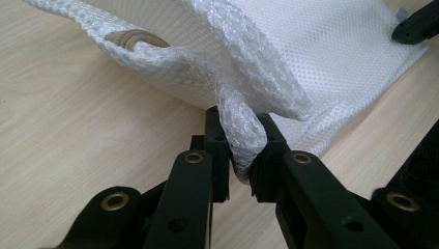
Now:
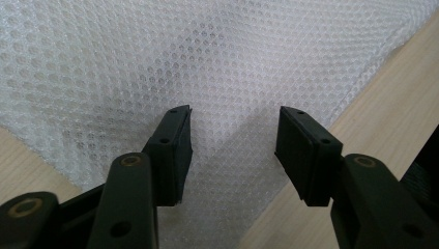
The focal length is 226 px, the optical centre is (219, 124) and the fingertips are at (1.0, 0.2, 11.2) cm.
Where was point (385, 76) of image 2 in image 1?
[337, 146]
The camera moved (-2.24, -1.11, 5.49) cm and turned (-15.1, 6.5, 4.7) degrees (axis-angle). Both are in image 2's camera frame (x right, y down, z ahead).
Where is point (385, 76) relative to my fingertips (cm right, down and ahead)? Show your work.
In image 1: (337, 146)
Lens distortion: small
With the camera's turn undone = (337, 146) rotated by (15.1, -6.5, -4.7) degrees = (306, 78)
Shift in x = 306 - 385 = -79 px
Pixels from centre = 306 - 219 = 87 px
Depth = (focal length × move right - pixels from centre × move ahead) / shift = (226 × (-2.24) - 87 × 5.49) / (-79) = (-506.24 - 477.63) / (-79) = -983.87 / (-79) = 12.5 cm
Right of the camera = (x - centre x) × depth / focal length = (385 - 219) × 12.5 / 226 = 9.2 cm
Down from the camera = (y - centre y) × depth / focal length = (76 - 124) × 12.5 / 226 = -2.7 cm
From the fingertips = (right, down, depth) - fingertips = (9.2, -2.7, 12.5) - (1.0, 0.2, 11.2) = (8.2, -2.9, 1.3) cm
Would closing now pinch that exact spot? no
